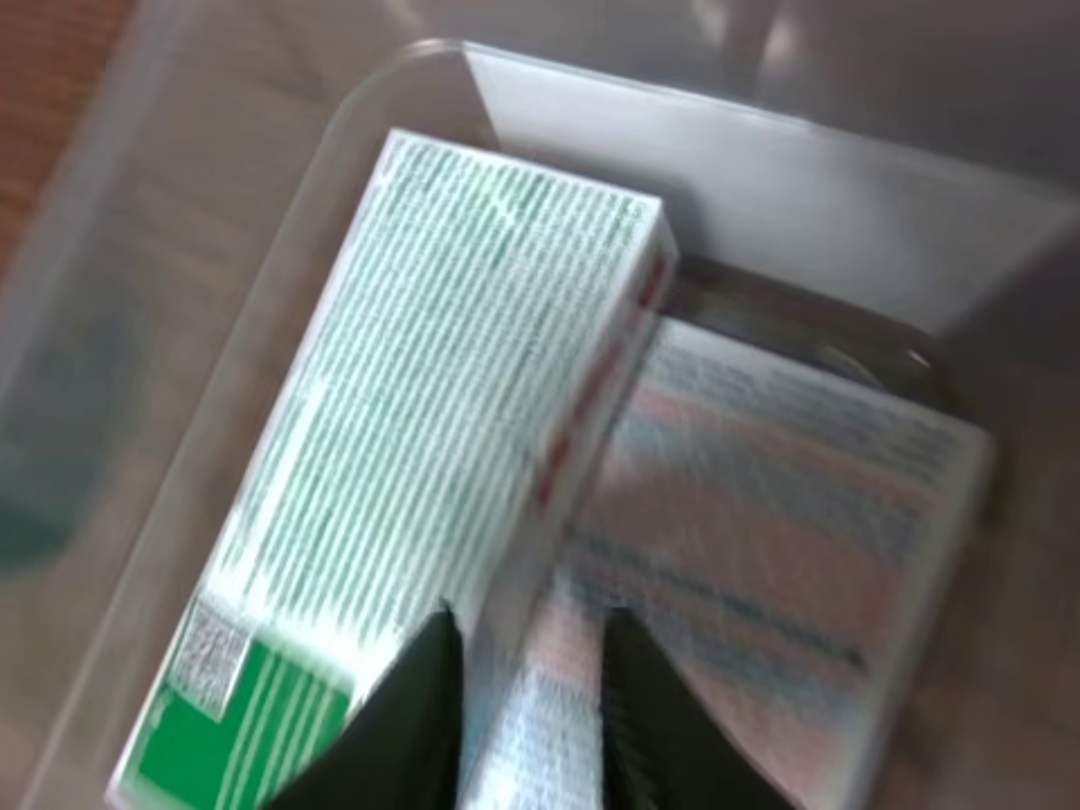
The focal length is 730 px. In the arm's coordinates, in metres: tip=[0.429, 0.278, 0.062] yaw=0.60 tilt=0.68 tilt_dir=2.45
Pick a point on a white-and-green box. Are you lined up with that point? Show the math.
White-and-green box: at (480, 329)
Spot straight below the gripper: (599, 627)
Offset right in the picture ~ -0.009 m
Offset up in the picture ~ 0.049 m
Picture right, in the arm's axes = (cos(yaw), sin(yaw)) = (cos(0.60), sin(0.60)) = (0.825, 0.565)
Picture up, in the arm's axes = (-sin(yaw), cos(yaw)) = (-0.565, 0.825)
Move = offset right * picture right + offset up * picture up = -0.009 * (0.825, 0.565) + 0.049 * (-0.565, 0.825) = (-0.035, 0.035) m
New position = tip + move = (0.429, 0.278) + (-0.035, 0.035) = (0.394, 0.313) m
Length of the move = sqrt((-0.035)**2 + 0.035**2) = 0.049 m
Lined up (within 0.02 m)? 0.049 >= 0.02, so no
